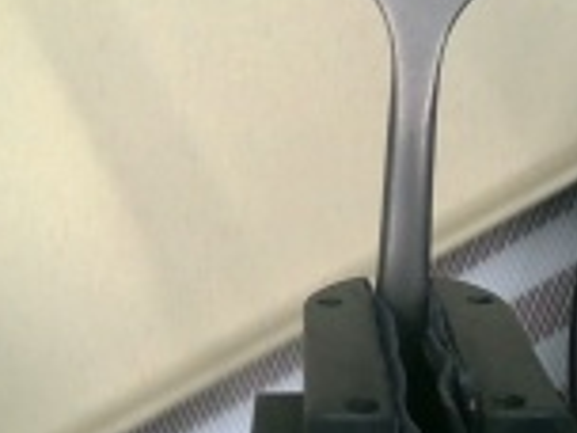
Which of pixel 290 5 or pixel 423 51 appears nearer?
pixel 423 51

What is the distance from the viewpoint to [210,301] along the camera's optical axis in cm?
19.4

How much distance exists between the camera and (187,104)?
20.5 centimetres

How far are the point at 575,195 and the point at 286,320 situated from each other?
0.075 m

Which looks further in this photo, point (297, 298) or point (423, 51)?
point (297, 298)

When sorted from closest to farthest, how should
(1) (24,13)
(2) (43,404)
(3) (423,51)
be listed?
(3) (423,51) < (2) (43,404) < (1) (24,13)

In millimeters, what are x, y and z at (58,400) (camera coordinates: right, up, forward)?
(-54, -43, 193)

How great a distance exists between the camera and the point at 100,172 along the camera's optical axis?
0.667 ft

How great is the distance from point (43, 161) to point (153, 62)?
36 millimetres

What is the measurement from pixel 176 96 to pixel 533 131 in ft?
0.282

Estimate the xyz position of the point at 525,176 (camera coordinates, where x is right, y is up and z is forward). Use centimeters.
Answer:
(5.6, 0.9, 19.2)

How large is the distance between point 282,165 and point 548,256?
6.7 cm

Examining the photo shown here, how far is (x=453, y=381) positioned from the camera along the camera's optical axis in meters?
0.083

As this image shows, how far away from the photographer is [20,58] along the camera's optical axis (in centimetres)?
21.1

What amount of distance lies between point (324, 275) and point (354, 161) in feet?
0.093

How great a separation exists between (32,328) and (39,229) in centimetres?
2.4

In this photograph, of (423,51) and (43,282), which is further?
(43,282)

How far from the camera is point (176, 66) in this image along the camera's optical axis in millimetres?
207

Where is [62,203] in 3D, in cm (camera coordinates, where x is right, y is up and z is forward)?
(-5.4, 0.3, 20.2)

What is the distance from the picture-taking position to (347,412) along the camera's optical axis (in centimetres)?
7.5

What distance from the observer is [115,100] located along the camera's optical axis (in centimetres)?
20.7

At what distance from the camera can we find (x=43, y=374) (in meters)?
0.194

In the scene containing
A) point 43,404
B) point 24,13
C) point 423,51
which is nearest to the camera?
point 423,51
